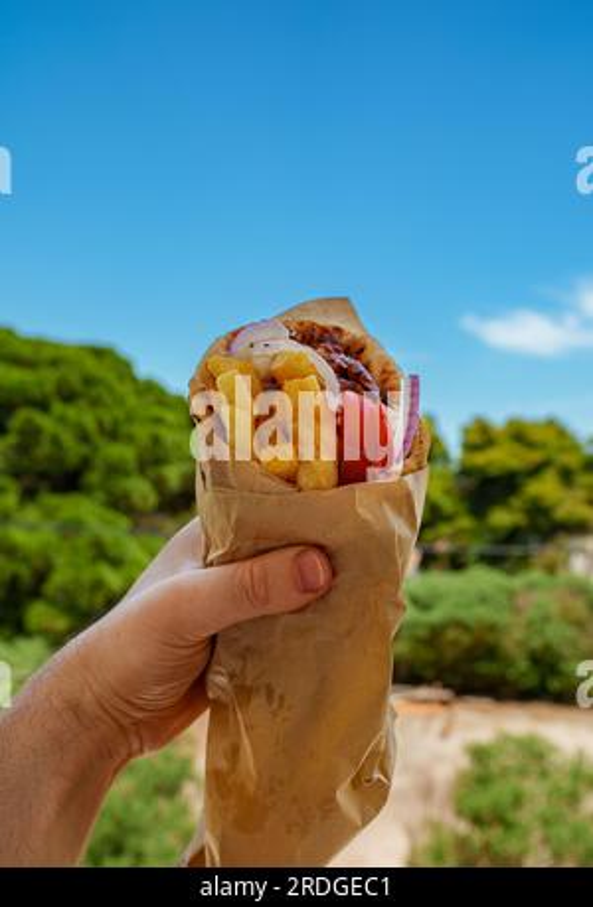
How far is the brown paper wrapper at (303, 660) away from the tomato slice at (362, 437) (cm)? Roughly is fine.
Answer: 9cm.
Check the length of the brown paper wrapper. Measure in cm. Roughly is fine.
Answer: 22cm.
